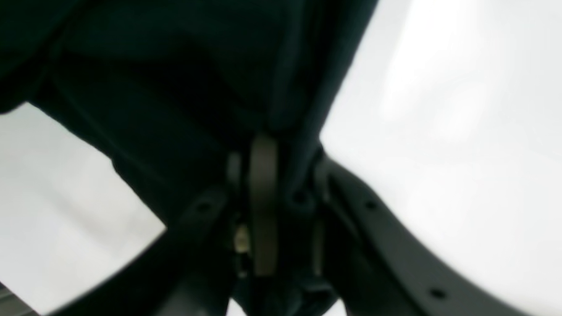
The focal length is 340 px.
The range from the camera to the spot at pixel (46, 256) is 204 millimeters.
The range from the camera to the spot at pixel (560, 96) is 98 millimeters.
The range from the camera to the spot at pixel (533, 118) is 101 millimeters.
